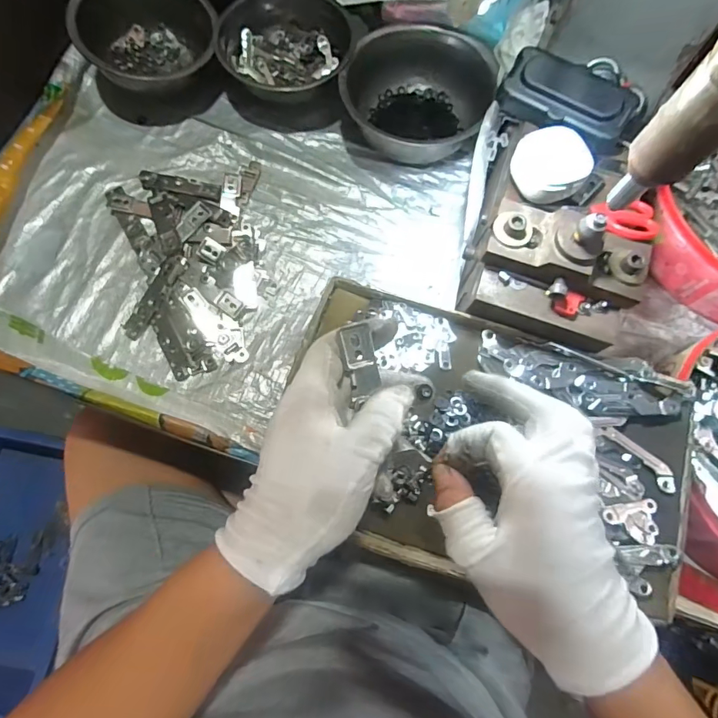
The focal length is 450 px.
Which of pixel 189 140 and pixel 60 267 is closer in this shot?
pixel 60 267

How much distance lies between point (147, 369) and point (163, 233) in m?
0.138

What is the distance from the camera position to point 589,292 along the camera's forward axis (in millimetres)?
354

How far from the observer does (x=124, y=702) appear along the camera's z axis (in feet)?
0.761

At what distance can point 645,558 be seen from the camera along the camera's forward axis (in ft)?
1.087

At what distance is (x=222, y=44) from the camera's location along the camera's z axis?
1.608 feet

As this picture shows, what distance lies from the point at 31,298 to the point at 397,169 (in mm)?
403

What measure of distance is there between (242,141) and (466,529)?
462 millimetres

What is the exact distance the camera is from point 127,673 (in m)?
0.232

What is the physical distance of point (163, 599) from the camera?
23.7 cm

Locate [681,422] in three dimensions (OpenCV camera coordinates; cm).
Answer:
(25.0, 5.0, 36.2)

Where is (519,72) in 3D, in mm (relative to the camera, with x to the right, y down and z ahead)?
(135, -241, 395)

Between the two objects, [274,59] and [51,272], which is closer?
[51,272]

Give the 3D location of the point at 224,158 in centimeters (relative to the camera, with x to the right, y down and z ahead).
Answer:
(-14.8, -21.9, 49.9)

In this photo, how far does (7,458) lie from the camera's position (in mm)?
986

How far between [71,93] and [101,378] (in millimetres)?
336

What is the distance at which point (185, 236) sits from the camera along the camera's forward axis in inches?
17.84

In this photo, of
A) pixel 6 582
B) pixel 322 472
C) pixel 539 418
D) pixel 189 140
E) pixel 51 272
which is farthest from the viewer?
pixel 6 582

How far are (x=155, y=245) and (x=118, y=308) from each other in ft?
0.237

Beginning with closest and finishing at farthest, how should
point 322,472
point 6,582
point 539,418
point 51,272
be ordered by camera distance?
point 322,472, point 539,418, point 51,272, point 6,582

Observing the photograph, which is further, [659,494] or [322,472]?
[659,494]

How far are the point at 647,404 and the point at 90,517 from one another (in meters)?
0.551

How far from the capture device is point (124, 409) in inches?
15.30
